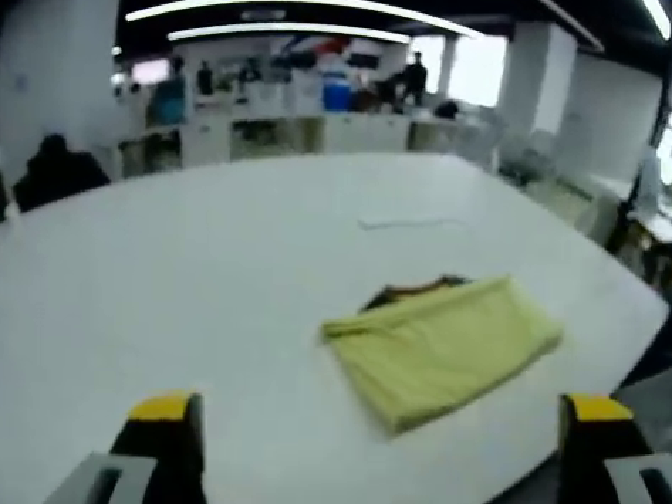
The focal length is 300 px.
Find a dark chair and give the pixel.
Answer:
(56,175)

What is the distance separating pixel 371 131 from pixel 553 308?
231.3 centimetres

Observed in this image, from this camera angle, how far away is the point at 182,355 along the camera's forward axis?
1.206 feet

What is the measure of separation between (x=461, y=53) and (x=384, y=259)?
5.886 m

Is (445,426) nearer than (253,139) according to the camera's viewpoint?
Yes

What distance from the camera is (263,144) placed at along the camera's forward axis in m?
4.252

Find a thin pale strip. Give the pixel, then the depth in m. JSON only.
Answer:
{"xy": [407, 222], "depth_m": 0.723}

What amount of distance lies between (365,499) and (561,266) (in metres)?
0.684

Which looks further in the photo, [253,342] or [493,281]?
[493,281]

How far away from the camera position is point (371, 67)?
16.046 ft

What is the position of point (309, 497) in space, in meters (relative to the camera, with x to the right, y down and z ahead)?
(-0.037, 0.241, 0.227)

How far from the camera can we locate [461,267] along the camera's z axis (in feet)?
1.876

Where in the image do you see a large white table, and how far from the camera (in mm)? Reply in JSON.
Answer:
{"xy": [196, 294], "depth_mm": 471}

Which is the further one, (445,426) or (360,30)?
(360,30)

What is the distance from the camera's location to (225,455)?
25.9 cm

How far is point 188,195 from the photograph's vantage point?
2.674 ft

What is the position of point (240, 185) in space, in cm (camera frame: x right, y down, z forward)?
(-29.1, -20.3, 87.3)

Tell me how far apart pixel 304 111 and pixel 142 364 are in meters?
2.413

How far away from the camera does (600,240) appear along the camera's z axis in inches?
67.72

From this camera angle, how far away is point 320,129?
8.033 feet

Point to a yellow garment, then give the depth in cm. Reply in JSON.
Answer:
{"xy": [441, 344], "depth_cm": 39.9}
